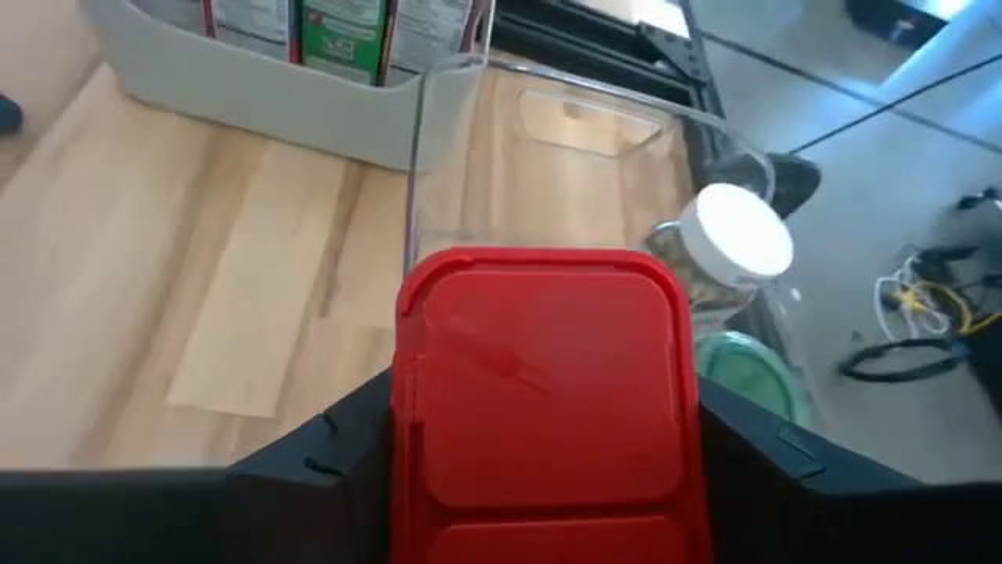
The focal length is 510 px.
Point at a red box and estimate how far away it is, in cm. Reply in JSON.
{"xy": [545, 390], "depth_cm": 7.5}
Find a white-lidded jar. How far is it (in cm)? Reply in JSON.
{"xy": [736, 235], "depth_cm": 19.4}
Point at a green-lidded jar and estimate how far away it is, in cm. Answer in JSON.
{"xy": [749, 376], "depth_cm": 17.3}
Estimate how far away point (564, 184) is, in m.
0.35
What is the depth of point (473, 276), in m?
0.08
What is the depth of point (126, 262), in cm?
22.6
